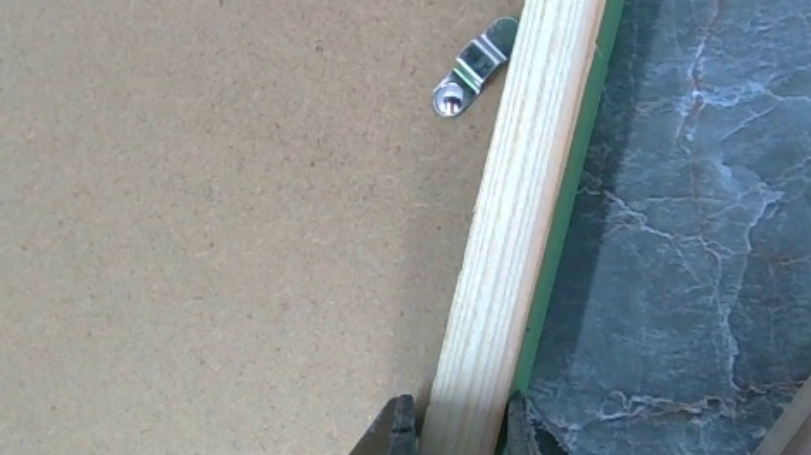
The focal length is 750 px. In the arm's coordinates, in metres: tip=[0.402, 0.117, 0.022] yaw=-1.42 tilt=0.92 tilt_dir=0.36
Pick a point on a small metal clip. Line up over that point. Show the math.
Small metal clip: pixel (482, 57)
Where the gripper would land: (464, 412)
Gap right in the picture: about 0.005 m
Gap up in the picture: about 0.070 m
Picture right, in the arm's axes = (cos(yaw), sin(yaw)) = (cos(-1.42), sin(-1.42)) = (0.150, -0.989)
Picture up, in the arm's axes = (-sin(yaw), cos(yaw)) = (0.989, 0.150)
Move = gap right * picture right + gap up * picture up = 0.005 * (0.150, -0.989) + 0.070 * (0.989, 0.150) = (0.070, 0.006) m
Goal = tip + move = (0.402, 0.117) + (0.070, 0.006) = (0.472, 0.123) m
Distance to move = sqrt(0.070^2 + 0.006^2) = 0.070 m
Lined up before the move (within 0.02 m)? 0.070 >= 0.02, so no
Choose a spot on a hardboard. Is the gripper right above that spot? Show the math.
Hardboard: pixel (111, 178)
Where the gripper would land: (464, 412)
Gap right in the picture: about -0.086 m
Gap up in the picture: about 0.053 m
Picture right, in the arm's axes = (cos(yaw), sin(yaw)) = (cos(-1.42), sin(-1.42)) = (0.150, -0.989)
Picture up, in the arm's axes = (-sin(yaw), cos(yaw)) = (0.989, 0.150)
Move = gap right * picture right + gap up * picture up = -0.086 * (0.150, -0.989) + 0.053 * (0.989, 0.150) = (0.040, 0.093) m
Goal = tip + move = (0.402, 0.117) + (0.040, 0.093) = (0.442, 0.210) m
Distance to move = sqrt(0.040^2 + 0.093^2) = 0.101 m
Lined up (within 0.02 m)? 0.101 >= 0.02, so no
